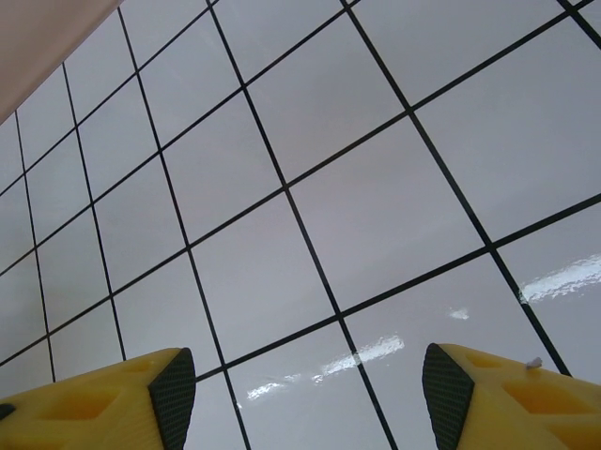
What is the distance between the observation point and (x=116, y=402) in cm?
6.4

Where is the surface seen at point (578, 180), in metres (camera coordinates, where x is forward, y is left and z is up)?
(0.195, -0.148, 0.026)

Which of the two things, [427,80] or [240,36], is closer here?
[427,80]

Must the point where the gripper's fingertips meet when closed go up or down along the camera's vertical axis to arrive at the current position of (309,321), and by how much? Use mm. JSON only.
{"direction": "down", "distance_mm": 28}

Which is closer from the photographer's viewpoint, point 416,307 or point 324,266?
point 416,307

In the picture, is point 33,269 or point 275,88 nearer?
point 275,88

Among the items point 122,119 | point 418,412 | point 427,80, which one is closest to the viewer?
point 418,412

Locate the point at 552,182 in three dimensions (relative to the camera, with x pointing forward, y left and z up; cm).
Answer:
(20.0, -13.7, 2.5)

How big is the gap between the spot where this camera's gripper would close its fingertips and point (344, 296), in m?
0.152

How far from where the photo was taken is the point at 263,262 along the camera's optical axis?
27.3cm

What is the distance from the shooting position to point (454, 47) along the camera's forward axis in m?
0.234

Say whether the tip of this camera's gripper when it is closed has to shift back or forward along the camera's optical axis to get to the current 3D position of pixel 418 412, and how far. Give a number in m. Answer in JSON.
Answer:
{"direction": "forward", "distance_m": 0.119}

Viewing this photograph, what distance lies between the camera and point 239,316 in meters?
0.275

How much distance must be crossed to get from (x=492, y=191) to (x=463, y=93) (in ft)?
0.214

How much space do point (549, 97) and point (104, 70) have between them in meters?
0.412

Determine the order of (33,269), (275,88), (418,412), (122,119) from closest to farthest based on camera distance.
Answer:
(418,412)
(275,88)
(122,119)
(33,269)

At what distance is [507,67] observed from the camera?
8.60 inches

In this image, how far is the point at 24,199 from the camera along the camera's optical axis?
430mm

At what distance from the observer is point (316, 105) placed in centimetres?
27.3

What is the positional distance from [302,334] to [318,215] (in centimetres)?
8.2

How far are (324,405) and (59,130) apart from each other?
410 mm

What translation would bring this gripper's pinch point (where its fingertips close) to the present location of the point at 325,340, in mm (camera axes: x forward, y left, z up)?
(150, -14, -39)

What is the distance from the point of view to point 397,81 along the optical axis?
24.8 cm

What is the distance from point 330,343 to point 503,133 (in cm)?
16.6

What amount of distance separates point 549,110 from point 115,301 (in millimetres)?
361

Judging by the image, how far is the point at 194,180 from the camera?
1.034 ft

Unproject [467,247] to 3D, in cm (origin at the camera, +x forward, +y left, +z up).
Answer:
(21.4, -9.7, -1.0)
